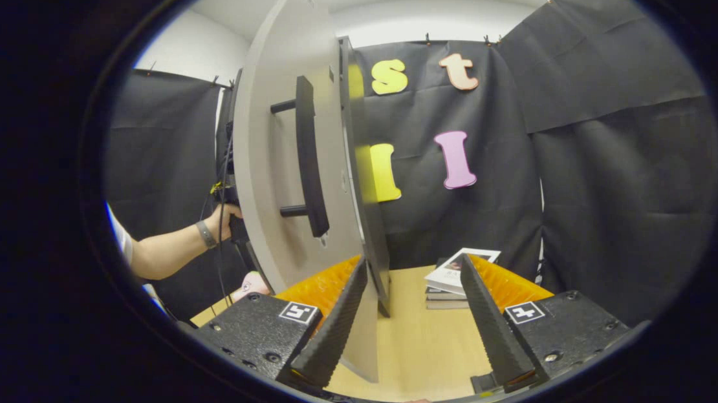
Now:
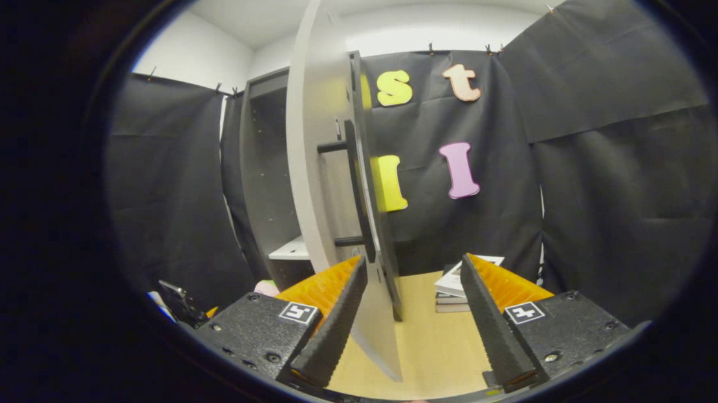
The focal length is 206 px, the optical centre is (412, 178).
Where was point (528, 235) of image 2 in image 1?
[527, 229]
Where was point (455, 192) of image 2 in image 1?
[450, 182]
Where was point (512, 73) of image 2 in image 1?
[511, 64]
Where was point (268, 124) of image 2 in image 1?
hidden
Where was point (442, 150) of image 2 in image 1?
[437, 139]
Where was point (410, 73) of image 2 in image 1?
[406, 62]
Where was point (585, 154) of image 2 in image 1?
[586, 144]
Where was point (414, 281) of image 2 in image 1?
[405, 275]
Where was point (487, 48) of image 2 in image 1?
[485, 39]
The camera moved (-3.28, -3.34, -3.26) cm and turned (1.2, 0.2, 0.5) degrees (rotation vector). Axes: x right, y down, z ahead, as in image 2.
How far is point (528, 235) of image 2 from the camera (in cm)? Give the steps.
Same point in image 1: (527, 229)
Lens distortion: too large to triangulate
Depth by eye ≈ 96.2 cm
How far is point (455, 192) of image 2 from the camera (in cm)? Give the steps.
Same point in image 1: (450, 182)
Lens distortion: small
With the camera's turn undone = (450, 182) rotated by (-1.2, -0.2, -0.5) degrees = (449, 186)
Disparity in x = 449 − 455 = -6 px, too small to triangulate
Depth by eye ≈ 94.7 cm
